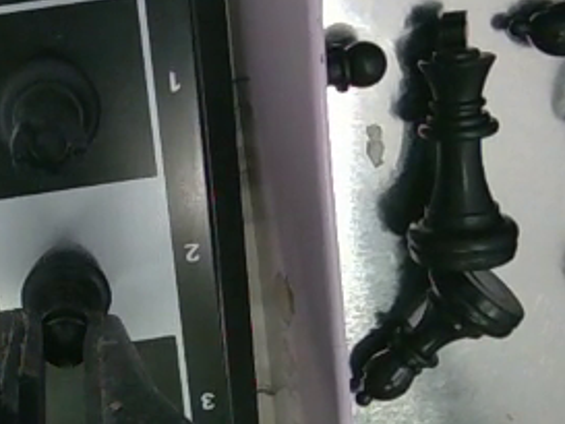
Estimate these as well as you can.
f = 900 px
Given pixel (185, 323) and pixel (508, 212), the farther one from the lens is pixel (508, 212).
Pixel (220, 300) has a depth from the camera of 6.6 inches.
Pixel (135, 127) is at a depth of 6.0 inches.
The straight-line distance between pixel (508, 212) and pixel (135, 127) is 3.3 inches.
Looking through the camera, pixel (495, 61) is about 7.2 inches away.
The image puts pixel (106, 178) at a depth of 6.1 inches.
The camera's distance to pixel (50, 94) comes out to 5.7 inches.
